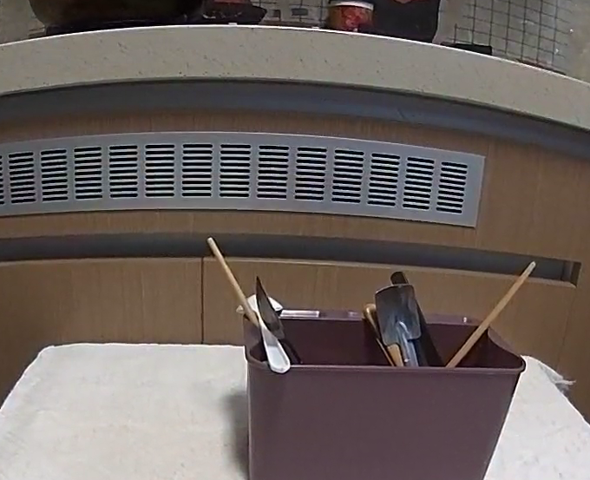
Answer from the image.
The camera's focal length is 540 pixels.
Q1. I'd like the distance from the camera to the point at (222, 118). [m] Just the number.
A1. 0.525

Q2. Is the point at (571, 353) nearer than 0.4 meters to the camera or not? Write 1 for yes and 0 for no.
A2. 0

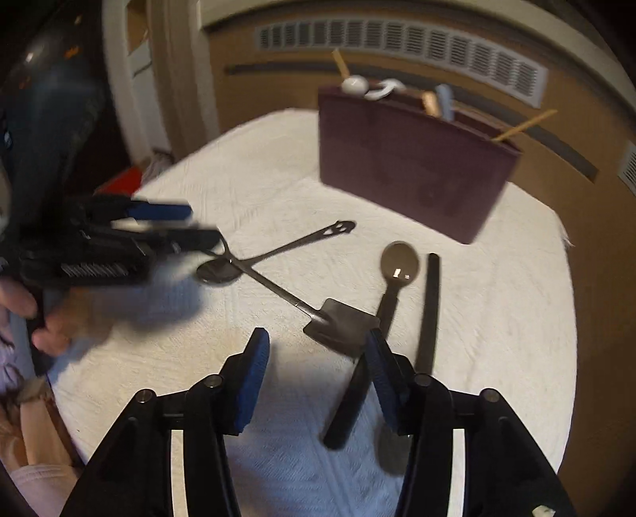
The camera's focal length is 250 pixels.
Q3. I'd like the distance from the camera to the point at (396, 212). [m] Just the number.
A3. 0.226

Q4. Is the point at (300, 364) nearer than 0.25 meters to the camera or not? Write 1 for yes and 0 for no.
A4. 1

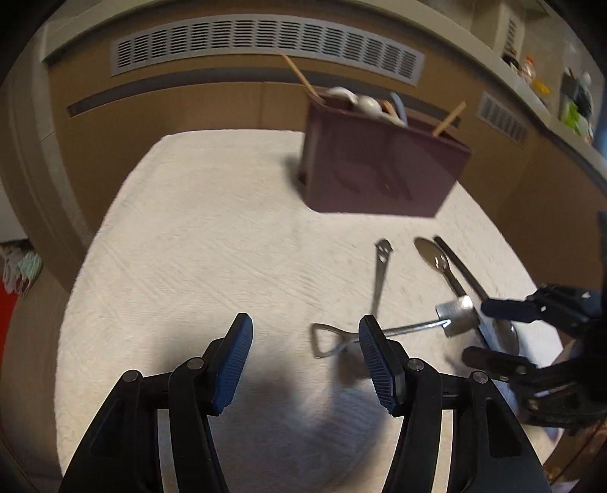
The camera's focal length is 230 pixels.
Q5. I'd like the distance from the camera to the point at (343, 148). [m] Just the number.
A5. 0.180

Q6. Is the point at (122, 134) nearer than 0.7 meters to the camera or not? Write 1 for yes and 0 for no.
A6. 1

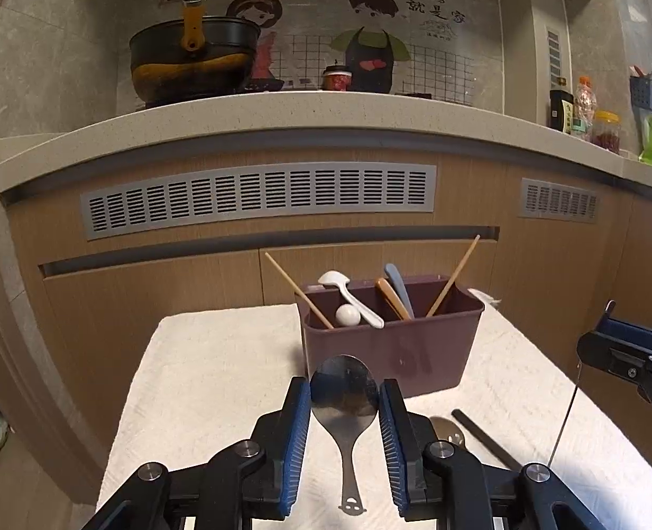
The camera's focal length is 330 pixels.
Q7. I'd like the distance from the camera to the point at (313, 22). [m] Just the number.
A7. 0.847

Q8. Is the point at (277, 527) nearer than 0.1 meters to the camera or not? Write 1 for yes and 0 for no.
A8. 0

